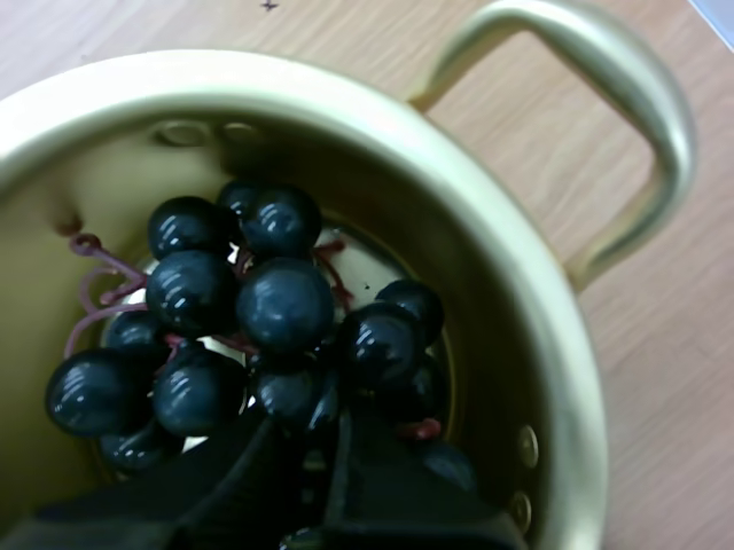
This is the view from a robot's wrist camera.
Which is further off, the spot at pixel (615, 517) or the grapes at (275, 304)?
The spot at pixel (615, 517)
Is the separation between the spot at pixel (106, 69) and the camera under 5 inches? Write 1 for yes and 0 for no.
1
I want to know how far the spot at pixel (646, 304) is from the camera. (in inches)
6.1 inches
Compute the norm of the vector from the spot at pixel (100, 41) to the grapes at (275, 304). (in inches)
5.5 inches
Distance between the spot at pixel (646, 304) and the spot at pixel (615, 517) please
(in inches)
2.9 inches
